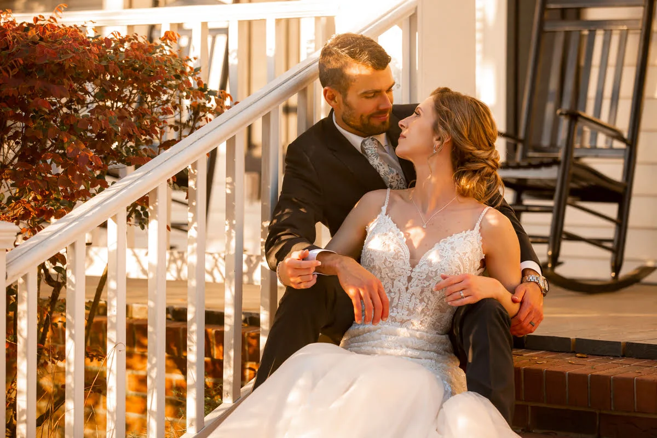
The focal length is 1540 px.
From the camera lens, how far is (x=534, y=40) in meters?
8.57

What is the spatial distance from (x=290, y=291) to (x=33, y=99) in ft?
4.07

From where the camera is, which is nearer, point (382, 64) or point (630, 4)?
point (382, 64)

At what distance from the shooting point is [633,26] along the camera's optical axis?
8.24m

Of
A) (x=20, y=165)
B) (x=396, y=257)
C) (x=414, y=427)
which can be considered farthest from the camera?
(x=20, y=165)

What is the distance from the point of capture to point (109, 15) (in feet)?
21.6

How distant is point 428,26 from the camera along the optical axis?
557 cm

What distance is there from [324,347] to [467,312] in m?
0.37

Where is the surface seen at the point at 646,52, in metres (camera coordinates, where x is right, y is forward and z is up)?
(1.69, 8.16, 0.88)

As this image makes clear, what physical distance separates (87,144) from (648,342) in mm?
1990

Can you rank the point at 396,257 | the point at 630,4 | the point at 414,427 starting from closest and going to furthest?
the point at 414,427 → the point at 396,257 → the point at 630,4

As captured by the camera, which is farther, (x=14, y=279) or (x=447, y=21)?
(x=447, y=21)

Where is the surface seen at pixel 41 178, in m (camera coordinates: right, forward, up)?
(-0.95, 5.09, 0.13)

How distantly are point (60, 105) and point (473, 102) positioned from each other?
1558 mm

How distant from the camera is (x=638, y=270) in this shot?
27.8 feet

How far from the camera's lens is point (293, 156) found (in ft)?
15.0

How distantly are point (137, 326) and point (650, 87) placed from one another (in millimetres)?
4453

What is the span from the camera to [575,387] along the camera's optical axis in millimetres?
4543

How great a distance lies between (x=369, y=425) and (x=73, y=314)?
858 mm

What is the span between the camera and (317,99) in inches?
209

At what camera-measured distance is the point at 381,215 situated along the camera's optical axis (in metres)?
4.32

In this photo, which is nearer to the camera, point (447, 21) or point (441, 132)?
point (441, 132)

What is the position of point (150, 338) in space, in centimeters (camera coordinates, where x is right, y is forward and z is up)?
(-46, 398, -31)
